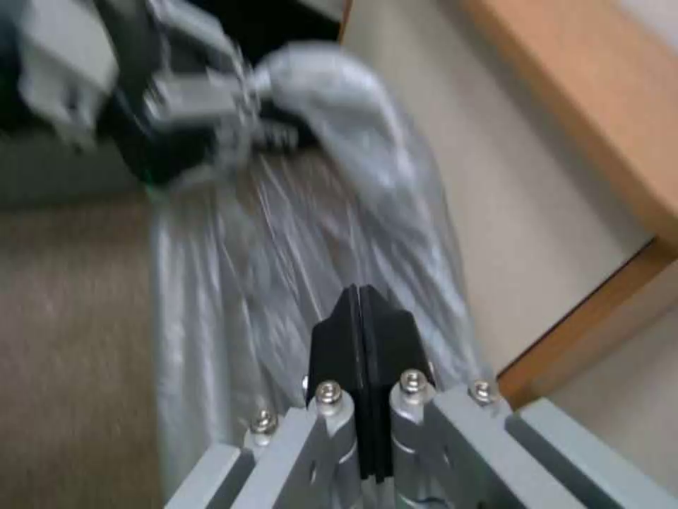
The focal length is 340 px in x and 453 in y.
how far apart the spot at (562, 70) and the spot at (537, 227)
1) 0.043 m 2) 0.024 m 3) 0.076 m 4) 0.134 m
3

i need the depth for the spot at (137, 423)
1) 0.444 m 2) 1.411 m 3) 0.960 m 4) 0.653 m
1

What's the distance from my viewpoint to the spot at (498, 135)?
1) 0.524 m 2) 1.105 m 3) 0.249 m
3

From the camera, how far is the spot at (486, 120)?
1) 0.826 m 2) 0.257 m 3) 0.460 m 4) 0.143 m
2

does the spot at (81, 231) exceed 0.2 m in distance from the camera
1) No 2) Yes
2

